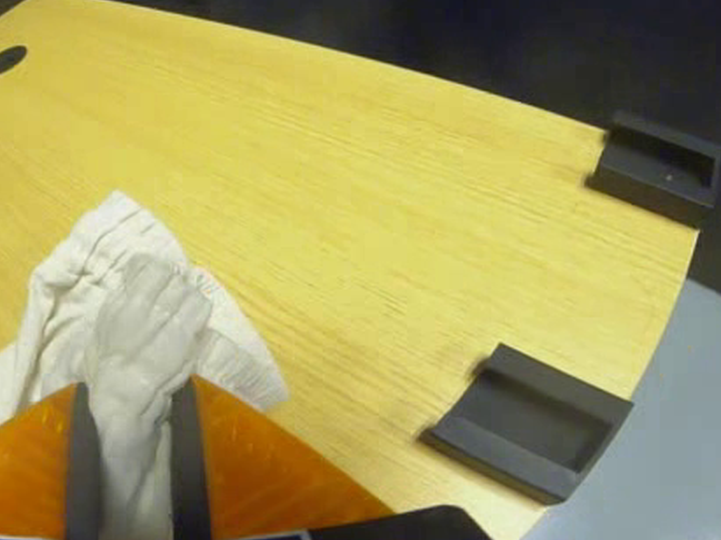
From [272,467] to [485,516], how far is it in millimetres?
148

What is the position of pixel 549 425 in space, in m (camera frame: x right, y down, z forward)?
(0.086, 0.076, 0.224)

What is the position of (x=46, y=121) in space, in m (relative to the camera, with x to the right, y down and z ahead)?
(-0.254, -0.135, 0.391)

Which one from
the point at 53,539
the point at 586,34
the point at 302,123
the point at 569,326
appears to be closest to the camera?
the point at 53,539

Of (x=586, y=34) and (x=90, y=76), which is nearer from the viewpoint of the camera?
(x=90, y=76)

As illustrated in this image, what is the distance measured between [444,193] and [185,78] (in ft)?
0.80

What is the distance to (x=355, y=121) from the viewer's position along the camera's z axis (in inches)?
13.92

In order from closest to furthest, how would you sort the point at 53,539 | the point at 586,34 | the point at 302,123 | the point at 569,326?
the point at 53,539 → the point at 569,326 → the point at 302,123 → the point at 586,34

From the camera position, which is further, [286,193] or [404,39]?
[404,39]

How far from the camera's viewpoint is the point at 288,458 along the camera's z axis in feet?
0.37

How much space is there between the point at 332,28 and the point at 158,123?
424mm

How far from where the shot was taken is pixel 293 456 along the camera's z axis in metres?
0.11

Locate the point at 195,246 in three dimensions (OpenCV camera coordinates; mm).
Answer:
(-92, -14, 305)

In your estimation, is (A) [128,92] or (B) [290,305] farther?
(A) [128,92]

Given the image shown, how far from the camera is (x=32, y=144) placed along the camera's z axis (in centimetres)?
37.6

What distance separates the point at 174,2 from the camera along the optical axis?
0.69 meters

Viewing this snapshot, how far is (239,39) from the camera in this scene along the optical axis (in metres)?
0.43

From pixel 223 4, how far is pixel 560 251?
661 mm

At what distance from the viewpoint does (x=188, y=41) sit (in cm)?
44.0

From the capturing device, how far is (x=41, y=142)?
1.233ft

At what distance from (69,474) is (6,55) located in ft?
1.88

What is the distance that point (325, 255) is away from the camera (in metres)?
0.29

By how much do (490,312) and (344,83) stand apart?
217mm
